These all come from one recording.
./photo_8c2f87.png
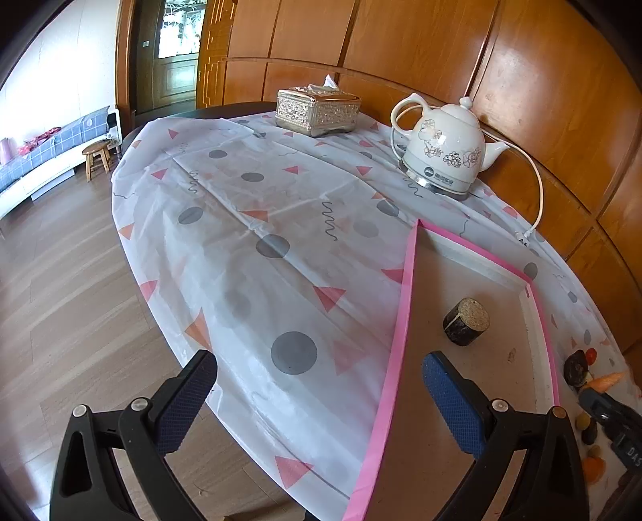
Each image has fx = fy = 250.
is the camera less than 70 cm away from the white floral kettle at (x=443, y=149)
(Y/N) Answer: Y.
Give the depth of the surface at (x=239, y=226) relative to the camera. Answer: Roughly 22.9 cm.
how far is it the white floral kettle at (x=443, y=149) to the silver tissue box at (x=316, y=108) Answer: It comes to 25.7 cm.
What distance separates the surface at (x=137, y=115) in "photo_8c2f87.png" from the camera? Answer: That's 218.2 cm.
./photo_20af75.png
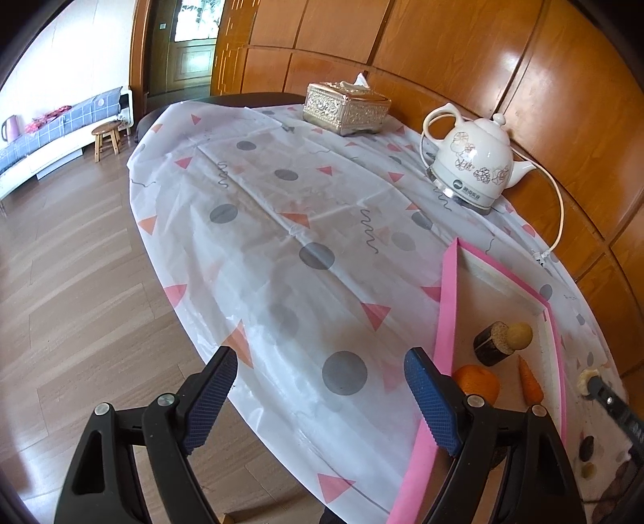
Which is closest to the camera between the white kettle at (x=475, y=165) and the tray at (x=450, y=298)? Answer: The tray is closer.
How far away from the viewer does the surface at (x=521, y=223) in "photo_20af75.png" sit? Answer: About 39.3 cm.
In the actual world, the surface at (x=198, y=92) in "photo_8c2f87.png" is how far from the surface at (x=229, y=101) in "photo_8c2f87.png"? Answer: Around 148.5 cm.
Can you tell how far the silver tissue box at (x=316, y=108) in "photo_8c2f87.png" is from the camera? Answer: Maybe 40.4 cm.
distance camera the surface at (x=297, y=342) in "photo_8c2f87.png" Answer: 16.5 cm.
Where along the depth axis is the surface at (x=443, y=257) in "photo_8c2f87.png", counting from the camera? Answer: It's 25.9 cm away.
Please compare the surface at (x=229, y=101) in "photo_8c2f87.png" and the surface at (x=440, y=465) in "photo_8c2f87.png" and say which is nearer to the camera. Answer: That's the surface at (x=440, y=465) in "photo_8c2f87.png".
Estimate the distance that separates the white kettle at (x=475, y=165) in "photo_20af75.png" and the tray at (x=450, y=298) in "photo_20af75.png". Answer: I get 28.9 cm.
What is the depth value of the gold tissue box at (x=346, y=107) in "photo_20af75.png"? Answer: Estimated at 38.3 cm.
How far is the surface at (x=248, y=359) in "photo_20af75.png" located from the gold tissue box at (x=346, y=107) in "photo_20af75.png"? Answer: Roughly 45.4 cm.
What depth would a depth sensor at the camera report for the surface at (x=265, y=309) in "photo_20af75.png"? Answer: Depth: 17.3 cm.
